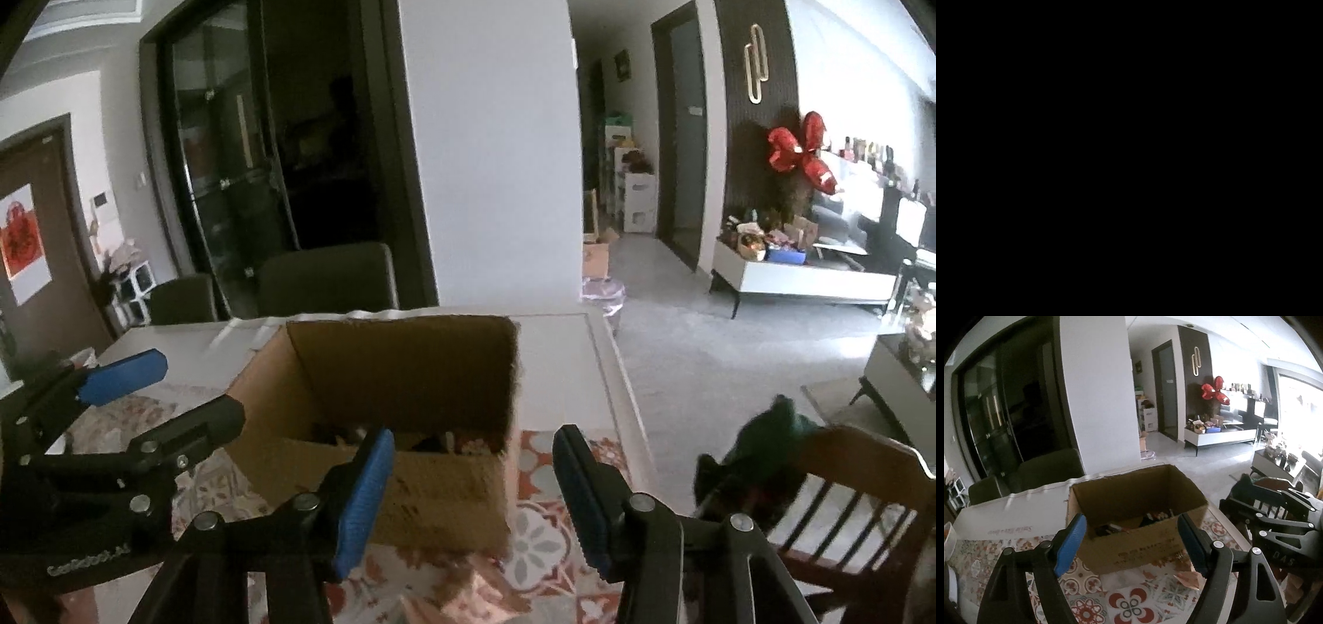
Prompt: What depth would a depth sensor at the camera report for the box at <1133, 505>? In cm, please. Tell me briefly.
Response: The box at <1133, 505> lies at roughly 35.9 centimeters from the camera.

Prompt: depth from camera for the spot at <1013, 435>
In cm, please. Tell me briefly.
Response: In camera coordinates, the spot at <1013, 435> has a depth of 108.6 centimeters.

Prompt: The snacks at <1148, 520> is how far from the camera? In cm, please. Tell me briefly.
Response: Seen from the camera, the snacks at <1148, 520> lies at a depth of 34.7 centimeters.

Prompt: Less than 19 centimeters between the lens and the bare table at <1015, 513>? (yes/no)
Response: no

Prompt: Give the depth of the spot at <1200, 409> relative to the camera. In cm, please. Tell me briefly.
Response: The spot at <1200, 409> appears at a camera distance of 216.1 centimeters.

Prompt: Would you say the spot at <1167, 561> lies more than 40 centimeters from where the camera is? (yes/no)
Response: no

